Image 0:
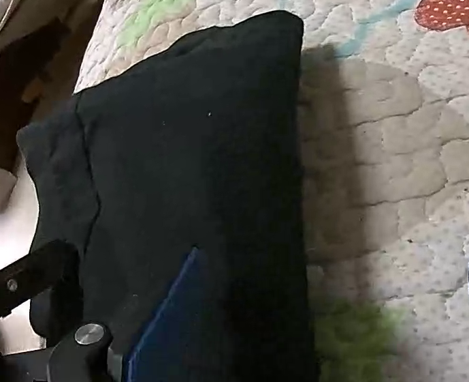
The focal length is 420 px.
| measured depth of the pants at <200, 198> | 162 mm |
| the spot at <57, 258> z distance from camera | 194 mm |
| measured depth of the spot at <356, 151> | 196 mm |
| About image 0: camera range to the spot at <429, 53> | 190 mm |
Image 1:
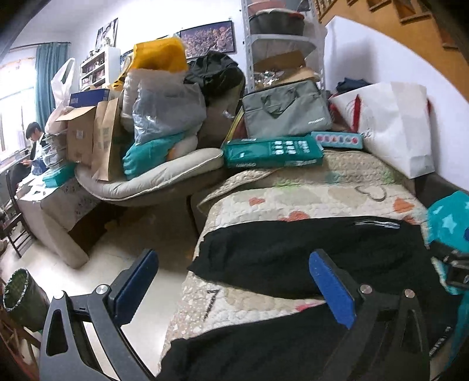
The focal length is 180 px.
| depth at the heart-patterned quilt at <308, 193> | 497 mm |
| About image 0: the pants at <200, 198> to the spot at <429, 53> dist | 138 mm |
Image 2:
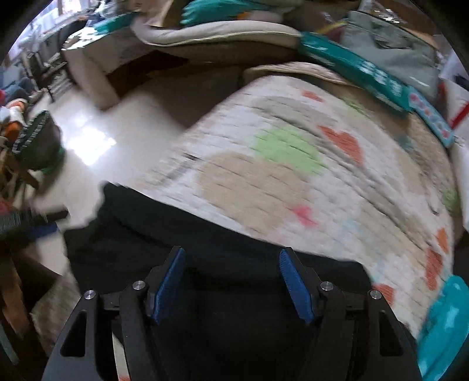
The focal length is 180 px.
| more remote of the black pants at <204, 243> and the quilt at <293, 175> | The quilt |
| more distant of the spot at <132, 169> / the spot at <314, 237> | The spot at <132, 169> |
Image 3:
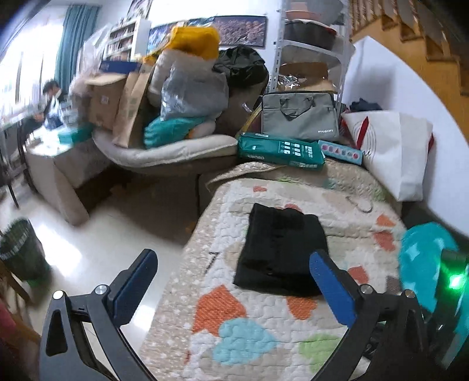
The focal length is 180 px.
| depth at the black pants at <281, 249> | 322 mm |
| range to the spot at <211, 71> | 745 mm |
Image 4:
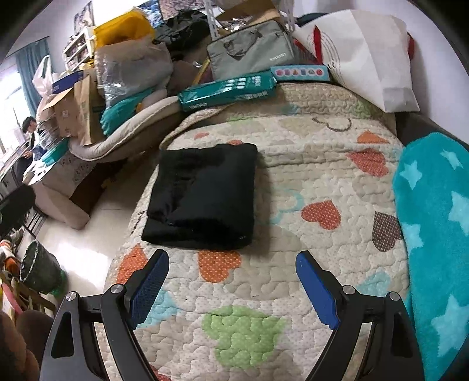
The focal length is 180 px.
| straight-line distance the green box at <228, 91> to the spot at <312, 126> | 278 mm |
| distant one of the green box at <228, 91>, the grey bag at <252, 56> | The grey bag |
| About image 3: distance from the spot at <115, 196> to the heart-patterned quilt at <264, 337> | 1221 mm |
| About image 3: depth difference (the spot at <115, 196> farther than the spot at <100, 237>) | 309 mm |
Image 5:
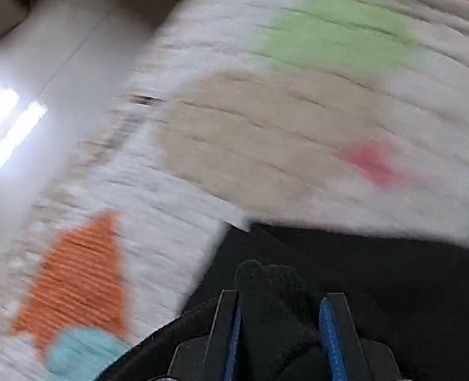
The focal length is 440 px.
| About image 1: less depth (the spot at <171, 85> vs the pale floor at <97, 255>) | The spot at <171, 85> |
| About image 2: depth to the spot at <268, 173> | 211 mm |
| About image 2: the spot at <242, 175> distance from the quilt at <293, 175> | 64 mm |
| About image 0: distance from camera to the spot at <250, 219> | 154 mm |
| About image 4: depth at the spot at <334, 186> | 285 mm |
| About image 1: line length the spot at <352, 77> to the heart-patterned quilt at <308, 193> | 1416 mm |
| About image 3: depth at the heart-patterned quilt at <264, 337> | 216 mm |
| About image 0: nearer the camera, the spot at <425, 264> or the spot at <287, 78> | The spot at <425, 264> |
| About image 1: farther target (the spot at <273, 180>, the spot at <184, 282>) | The spot at <273, 180> |
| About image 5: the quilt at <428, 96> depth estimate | 227 mm |
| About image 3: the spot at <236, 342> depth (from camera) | 208 mm |
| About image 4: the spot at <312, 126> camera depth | 412 mm |
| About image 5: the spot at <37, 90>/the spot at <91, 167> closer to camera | The spot at <91, 167> |
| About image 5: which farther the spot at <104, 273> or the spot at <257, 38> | The spot at <257, 38> |
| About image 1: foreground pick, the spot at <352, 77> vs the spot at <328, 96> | The spot at <328, 96> |
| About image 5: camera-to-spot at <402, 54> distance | 242 mm |
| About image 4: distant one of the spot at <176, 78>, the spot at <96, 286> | The spot at <176, 78> |
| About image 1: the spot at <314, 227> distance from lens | 346 mm |
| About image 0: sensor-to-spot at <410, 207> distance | 170 mm |
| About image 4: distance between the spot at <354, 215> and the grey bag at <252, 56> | 725 mm |
